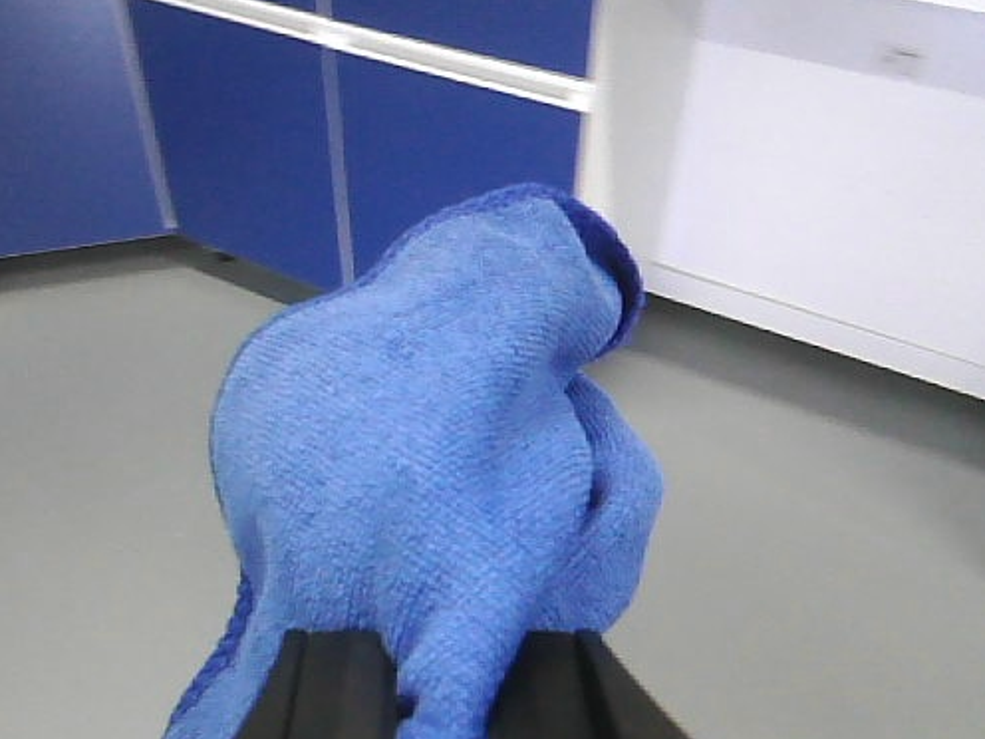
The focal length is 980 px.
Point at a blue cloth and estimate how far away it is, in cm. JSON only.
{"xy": [429, 483], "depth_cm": 12.9}
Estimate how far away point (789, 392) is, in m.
1.61
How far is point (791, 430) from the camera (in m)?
1.54
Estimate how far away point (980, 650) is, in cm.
124.5
